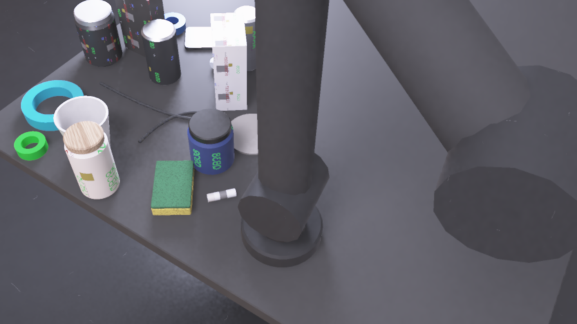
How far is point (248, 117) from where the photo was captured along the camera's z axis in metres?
1.103

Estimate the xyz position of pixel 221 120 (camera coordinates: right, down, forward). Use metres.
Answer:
(-0.117, -0.072, 0.964)

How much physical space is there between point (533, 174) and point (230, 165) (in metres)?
0.712

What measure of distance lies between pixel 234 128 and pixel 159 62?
20.1 centimetres

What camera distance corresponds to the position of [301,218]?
795 millimetres

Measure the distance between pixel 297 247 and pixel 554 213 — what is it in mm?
549

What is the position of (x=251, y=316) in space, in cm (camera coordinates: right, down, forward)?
(-10.3, 42.9, 154.0)

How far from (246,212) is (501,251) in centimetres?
46.5

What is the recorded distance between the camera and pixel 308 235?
2.963 feet

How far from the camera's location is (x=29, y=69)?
6.906ft

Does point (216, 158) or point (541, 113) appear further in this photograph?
point (216, 158)

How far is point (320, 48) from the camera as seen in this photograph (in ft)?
2.003

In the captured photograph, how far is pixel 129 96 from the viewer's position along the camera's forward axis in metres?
1.118

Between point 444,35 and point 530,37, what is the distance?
3.437 ft

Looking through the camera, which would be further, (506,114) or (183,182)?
(183,182)

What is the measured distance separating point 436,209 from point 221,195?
1.954ft

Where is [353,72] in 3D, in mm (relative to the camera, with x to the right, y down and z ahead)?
(141, -194, 1209)

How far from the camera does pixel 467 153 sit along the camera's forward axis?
392mm

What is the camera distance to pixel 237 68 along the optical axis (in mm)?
1033

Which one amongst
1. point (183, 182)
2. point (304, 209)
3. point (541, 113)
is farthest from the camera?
point (183, 182)

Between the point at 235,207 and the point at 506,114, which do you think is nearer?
the point at 506,114

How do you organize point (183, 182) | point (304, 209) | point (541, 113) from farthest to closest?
1. point (183, 182)
2. point (304, 209)
3. point (541, 113)

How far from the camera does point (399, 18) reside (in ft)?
1.366
